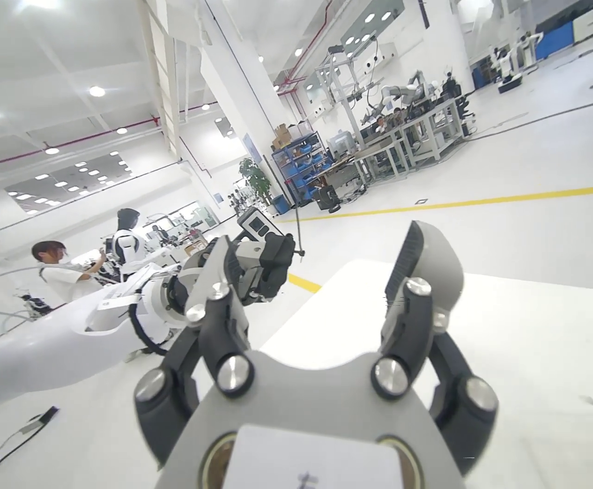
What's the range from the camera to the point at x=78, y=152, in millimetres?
5287 mm
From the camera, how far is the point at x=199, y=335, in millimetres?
71 mm
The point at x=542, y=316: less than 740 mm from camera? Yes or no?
Yes
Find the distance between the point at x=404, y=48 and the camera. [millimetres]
5087 mm
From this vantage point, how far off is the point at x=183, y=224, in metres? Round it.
5.80 m
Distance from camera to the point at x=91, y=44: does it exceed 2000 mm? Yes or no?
Yes
